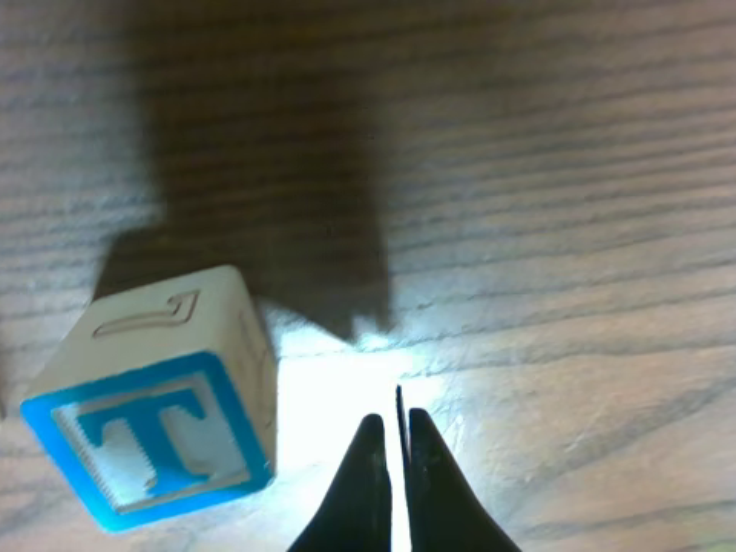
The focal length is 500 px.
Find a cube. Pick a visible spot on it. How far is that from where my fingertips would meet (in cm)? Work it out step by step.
Where the fingertips would meet: pixel (382, 456), depth ≈ 9.5 cm
Cube: pixel (147, 407), depth ≈ 7.4 cm
Ahead = object depth - fingertip depth = 7.4 - 9.5 = -2.1 cm
Right of the fingertips ≈ -3.5 cm
Down from the fingertips ≈ -1.5 cm
Straight-line distance = √(ahead² + right² + down²) = √((-2.1)² + (-3.5)² + (-1.5)²) = 4.3 cm
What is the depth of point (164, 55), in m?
0.08
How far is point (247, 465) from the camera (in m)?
0.08
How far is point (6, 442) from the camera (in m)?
0.11
